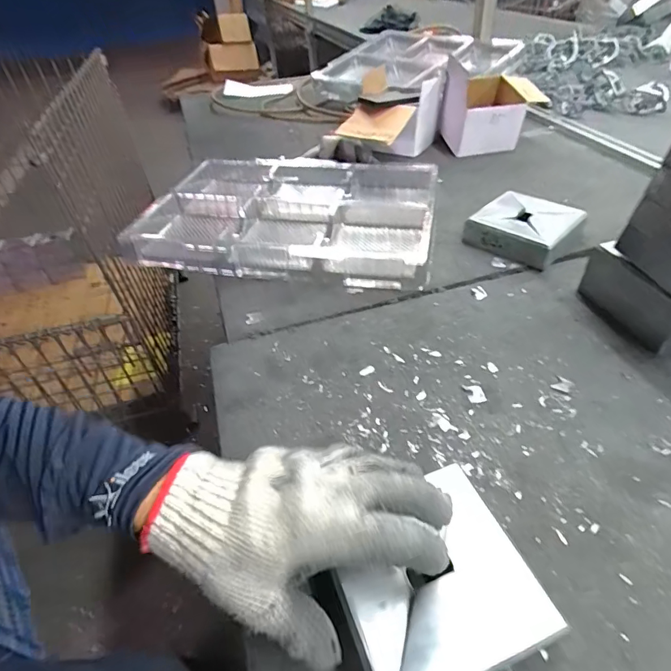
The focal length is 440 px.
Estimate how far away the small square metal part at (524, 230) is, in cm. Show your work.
Edges: (472, 214), (575, 244)
Actual size ≈ 16.1 cm
Size in pixels = √((575 - 472)² + (244 - 214)²) = 107 px
Depth = focal length × actual size / size in pixels = 440 × 16.1 / 107 = 66.2 cm
